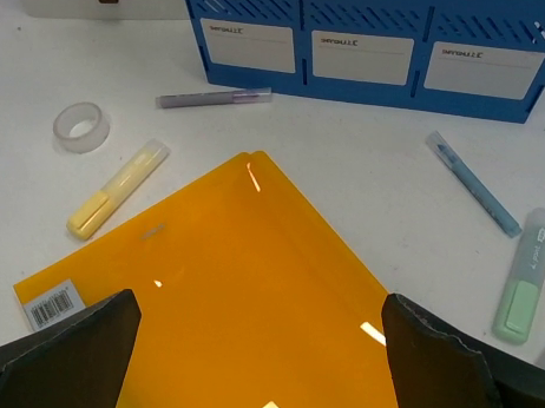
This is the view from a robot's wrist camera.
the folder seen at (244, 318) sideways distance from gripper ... 2.1 centimetres to the left
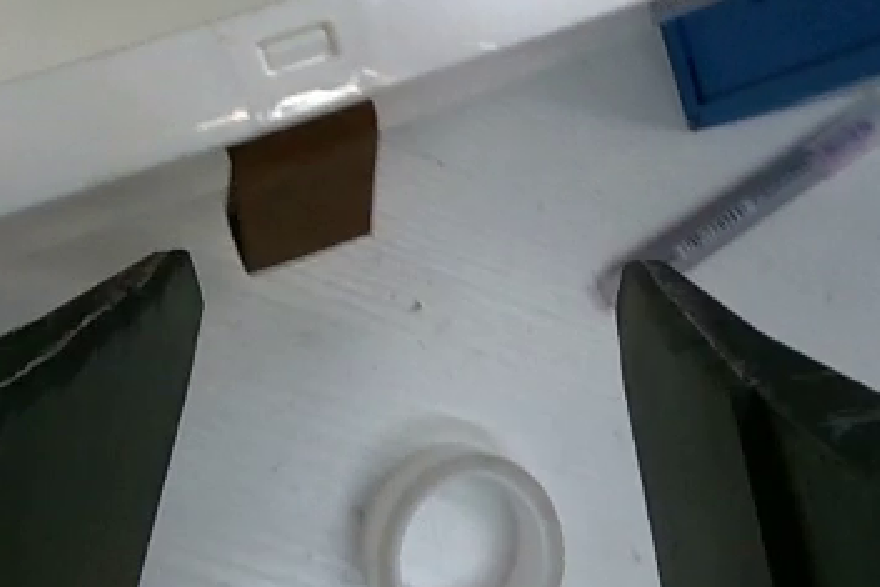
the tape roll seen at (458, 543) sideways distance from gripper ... 1.1 centimetres to the right
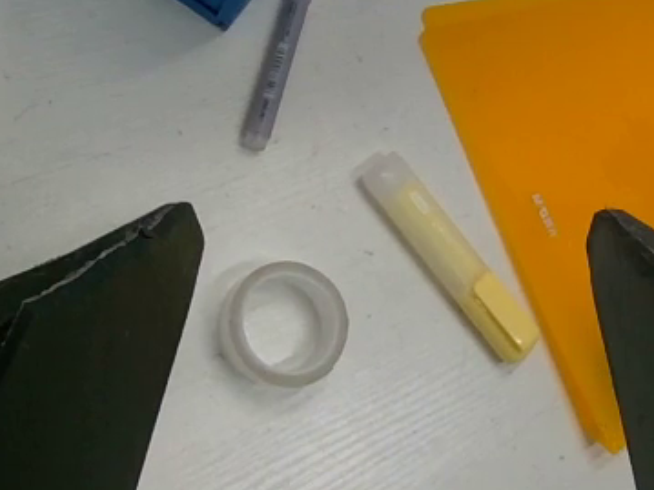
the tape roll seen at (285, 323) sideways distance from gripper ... 5.1 centimetres to the left
